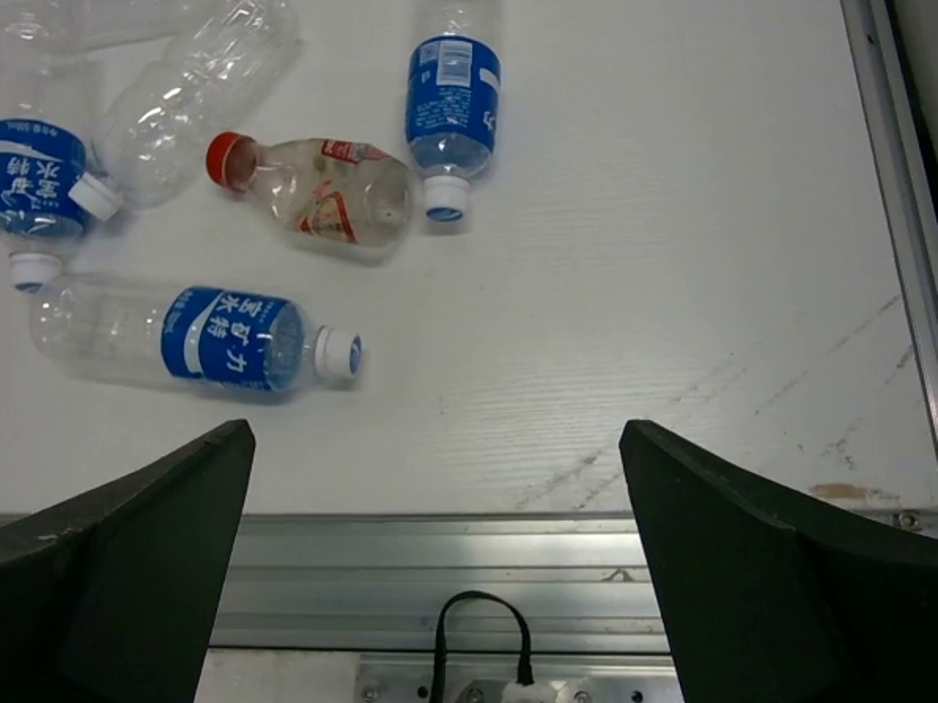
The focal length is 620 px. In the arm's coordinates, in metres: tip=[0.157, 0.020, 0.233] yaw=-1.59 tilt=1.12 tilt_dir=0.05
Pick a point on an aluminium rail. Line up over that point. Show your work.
Aluminium rail: at (529, 584)
Spot straight below the gripper: (493, 479)
Offset right in the picture ≈ 0.020 m
Offset up in the picture ≈ -0.062 m
Picture right, in the arm's axes = (cos(yaw), sin(yaw)) = (cos(-1.59), sin(-1.59)) = (-0.019, -1.000)
Picture up, in the arm's axes = (-sin(yaw), cos(yaw)) = (1.000, -0.019)
Move = offset right · picture right + offset up · picture up = 0.020 · (-0.019, -1.000) + (-0.062) · (1.000, -0.019) = (-0.062, -0.019) m
Goal = tip + move = (0.157, 0.020) + (-0.062, -0.019) = (0.095, 0.001) m
Distance to move = √((-0.062)² + (-0.019)²) = 0.065 m
Already lined up (within 0.02 m)? 0.065 ≥ 0.02, so no
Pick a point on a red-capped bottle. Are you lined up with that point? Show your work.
Red-capped bottle: at (317, 191)
Spot straight below the gripper: (493, 479)
Offset right in the picture ≈ -0.108 m
Offset up in the picture ≈ 0.186 m
Picture right, in the arm's axes = (cos(yaw), sin(yaw)) = (cos(-1.59), sin(-1.59)) = (-0.019, -1.000)
Picture up, in the arm's axes = (-sin(yaw), cos(yaw)) = (1.000, -0.019)
Move = offset right · picture right + offset up · picture up = -0.108 · (-0.019, -1.000) + 0.186 · (1.000, -0.019) = (0.188, 0.104) m
Goal = tip + move = (0.157, 0.020) + (0.188, 0.104) = (0.345, 0.124) m
Distance to move = √(0.188² + 0.104²) = 0.215 m
Lined up (within 0.02 m)? 0.215 ≥ 0.02, so no
